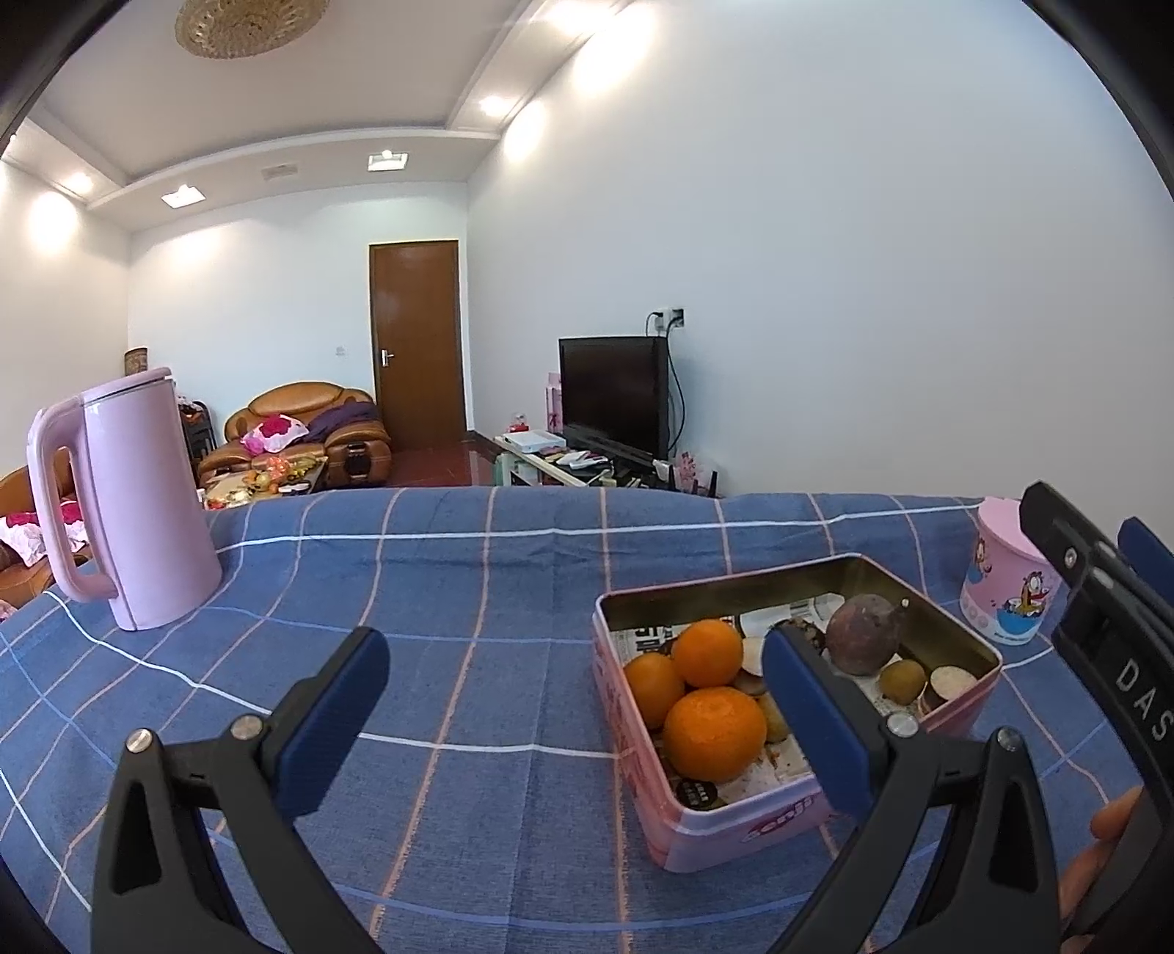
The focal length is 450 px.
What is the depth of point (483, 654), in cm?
27.0
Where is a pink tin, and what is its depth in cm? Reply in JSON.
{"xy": [687, 839], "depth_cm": 11.8}
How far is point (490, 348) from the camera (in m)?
3.569
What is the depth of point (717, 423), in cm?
149.7
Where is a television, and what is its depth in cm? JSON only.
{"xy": [613, 379], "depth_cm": 175.9}
